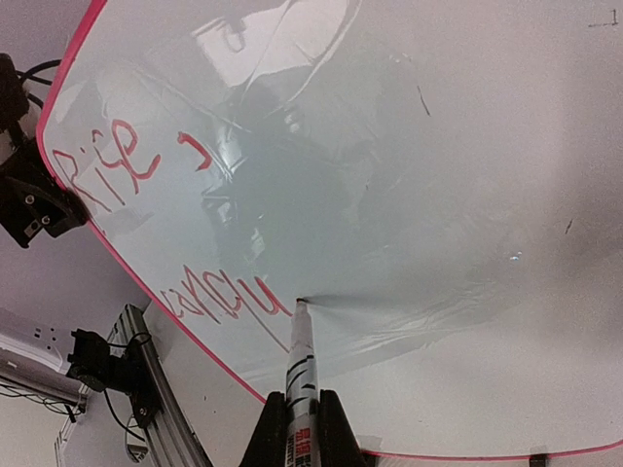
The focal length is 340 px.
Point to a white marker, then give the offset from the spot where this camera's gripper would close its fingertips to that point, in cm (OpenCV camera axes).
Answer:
(300, 370), offset (-0.3, -0.9, 0.5)

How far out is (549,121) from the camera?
0.206 ft

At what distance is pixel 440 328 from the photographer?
122 mm

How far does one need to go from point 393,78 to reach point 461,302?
8.0 cm

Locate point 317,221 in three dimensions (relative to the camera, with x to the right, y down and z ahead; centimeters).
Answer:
(0.5, -0.4, 11.1)

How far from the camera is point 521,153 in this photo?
0.071 metres

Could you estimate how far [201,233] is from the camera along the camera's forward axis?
0.139 m

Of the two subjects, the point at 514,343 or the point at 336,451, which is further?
the point at 514,343

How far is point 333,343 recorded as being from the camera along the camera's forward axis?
0.156 m

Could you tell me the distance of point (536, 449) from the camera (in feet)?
0.553

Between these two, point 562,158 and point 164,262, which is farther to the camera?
point 164,262

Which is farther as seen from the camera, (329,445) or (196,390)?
(196,390)

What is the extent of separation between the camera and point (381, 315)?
0.425ft

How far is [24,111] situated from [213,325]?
0.641 ft

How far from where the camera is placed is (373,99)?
0.079 meters

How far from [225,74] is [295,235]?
0.060m

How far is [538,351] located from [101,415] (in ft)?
2.638

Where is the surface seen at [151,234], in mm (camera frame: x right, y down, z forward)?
(-77, 0, 157)
